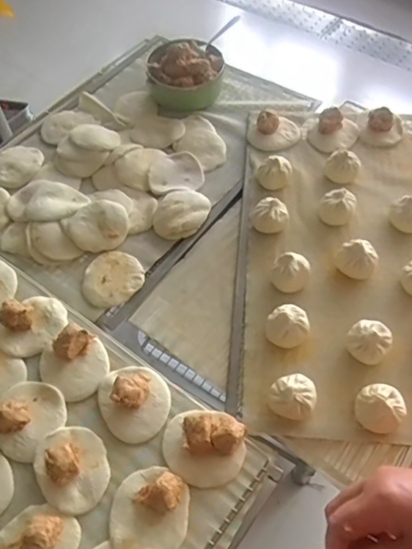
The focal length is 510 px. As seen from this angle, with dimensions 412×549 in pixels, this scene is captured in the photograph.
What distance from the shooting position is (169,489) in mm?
538

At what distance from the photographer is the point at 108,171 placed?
34.01 inches

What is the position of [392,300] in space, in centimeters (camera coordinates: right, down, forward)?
(25.5, 3.5, 69.8)

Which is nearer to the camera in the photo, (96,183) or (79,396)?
(79,396)

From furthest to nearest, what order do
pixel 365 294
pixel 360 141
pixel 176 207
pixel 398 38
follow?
pixel 398 38
pixel 360 141
pixel 176 207
pixel 365 294

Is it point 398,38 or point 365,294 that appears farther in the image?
point 398,38

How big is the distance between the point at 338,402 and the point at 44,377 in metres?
0.371

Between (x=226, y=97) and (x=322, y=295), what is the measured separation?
1.646ft

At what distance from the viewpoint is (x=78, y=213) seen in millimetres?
793

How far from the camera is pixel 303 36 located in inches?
103.36

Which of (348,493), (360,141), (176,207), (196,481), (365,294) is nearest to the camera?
(348,493)

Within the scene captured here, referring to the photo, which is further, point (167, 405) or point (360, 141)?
point (360, 141)

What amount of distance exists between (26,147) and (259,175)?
42.4cm

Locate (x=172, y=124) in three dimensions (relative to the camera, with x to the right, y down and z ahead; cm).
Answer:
(-6.1, -27.5, 94.5)

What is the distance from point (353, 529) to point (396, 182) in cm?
62.1

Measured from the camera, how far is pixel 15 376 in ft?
2.138

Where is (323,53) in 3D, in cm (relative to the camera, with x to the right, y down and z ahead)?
(60.5, -113.8, 265.5)

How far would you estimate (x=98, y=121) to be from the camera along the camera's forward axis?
96.5cm

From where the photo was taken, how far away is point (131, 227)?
80.8 centimetres

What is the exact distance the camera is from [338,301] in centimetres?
71.1

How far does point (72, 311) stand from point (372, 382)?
0.410 metres

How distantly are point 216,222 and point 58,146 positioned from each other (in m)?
0.323

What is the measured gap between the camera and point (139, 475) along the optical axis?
574mm
